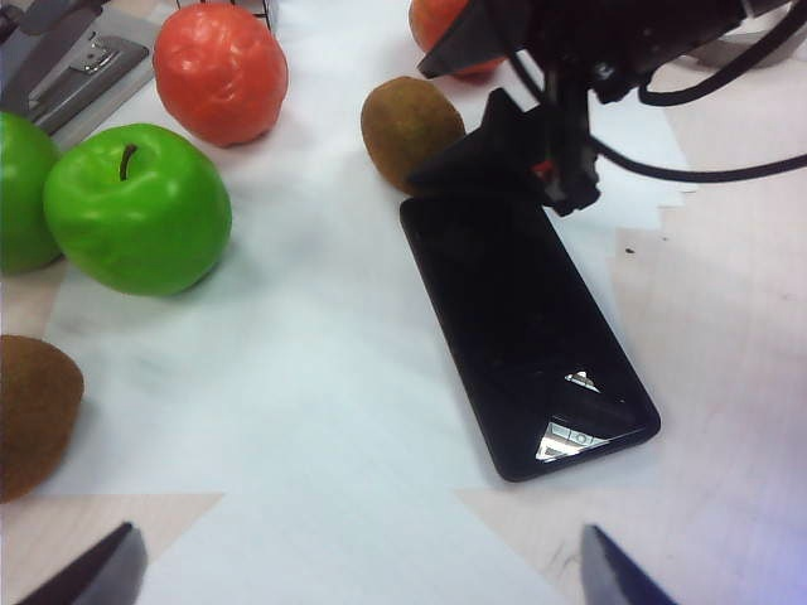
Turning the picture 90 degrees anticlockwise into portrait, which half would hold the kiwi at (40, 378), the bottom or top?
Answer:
bottom
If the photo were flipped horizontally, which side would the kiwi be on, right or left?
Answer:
right
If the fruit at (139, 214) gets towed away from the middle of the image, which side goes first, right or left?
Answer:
left
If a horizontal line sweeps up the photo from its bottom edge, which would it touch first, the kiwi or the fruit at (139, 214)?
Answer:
the kiwi
